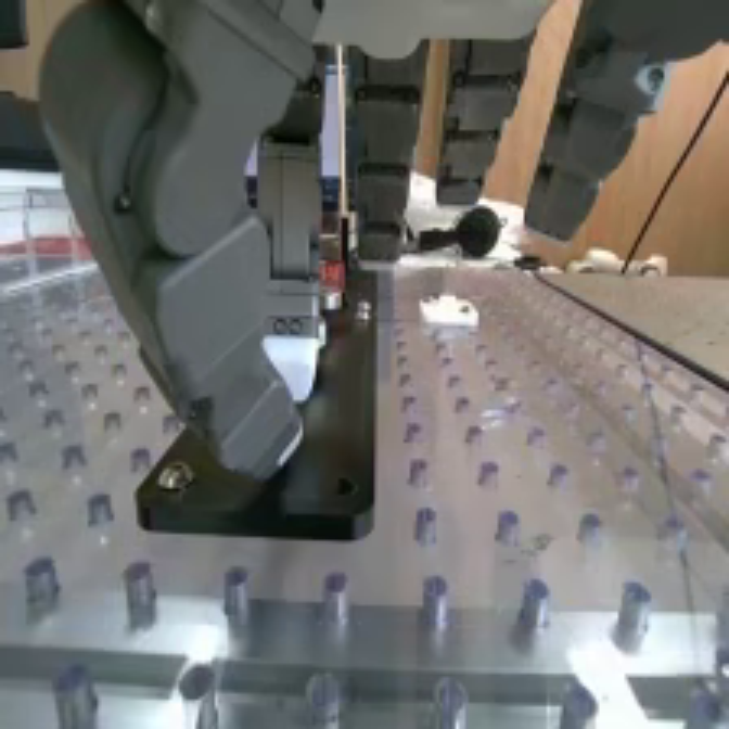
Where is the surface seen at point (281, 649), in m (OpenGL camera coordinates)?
(-0.019, -0.046, -0.095)

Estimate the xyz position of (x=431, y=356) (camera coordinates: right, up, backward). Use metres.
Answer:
(0.036, 0.003, -0.258)

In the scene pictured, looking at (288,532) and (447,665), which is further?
(288,532)

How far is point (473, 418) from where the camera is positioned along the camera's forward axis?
192 millimetres

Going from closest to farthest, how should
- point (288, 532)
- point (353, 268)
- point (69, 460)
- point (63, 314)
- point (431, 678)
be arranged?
point (431, 678) < point (288, 532) < point (69, 460) < point (63, 314) < point (353, 268)

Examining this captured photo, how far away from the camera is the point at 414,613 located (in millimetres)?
104

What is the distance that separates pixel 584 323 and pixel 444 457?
0.221 metres

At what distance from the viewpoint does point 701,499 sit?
5.72 inches

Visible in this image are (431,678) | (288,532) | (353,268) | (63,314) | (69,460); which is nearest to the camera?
(431,678)

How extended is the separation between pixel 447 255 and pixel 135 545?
1090mm

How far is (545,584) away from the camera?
0.358 feet

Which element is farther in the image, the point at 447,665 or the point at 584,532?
the point at 584,532

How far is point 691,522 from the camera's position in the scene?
135 millimetres

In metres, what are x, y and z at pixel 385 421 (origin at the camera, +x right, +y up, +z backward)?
(0.007, -0.018, -0.188)

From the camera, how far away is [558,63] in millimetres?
2517

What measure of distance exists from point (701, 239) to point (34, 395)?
3.496 m

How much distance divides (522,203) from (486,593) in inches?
110.26

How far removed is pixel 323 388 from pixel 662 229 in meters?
3.243

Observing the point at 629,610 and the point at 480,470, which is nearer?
the point at 629,610

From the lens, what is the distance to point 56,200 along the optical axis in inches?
19.88

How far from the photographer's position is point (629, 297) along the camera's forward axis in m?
0.430

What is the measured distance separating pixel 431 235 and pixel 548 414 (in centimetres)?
101.0

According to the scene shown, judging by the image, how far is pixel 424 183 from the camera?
1188 millimetres
